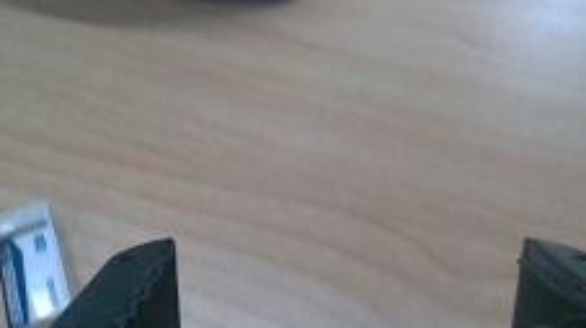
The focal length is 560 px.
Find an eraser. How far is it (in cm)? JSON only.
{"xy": [27, 241], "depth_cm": 16.6}
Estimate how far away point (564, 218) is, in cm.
17.4
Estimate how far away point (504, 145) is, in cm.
19.2
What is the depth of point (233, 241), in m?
0.176
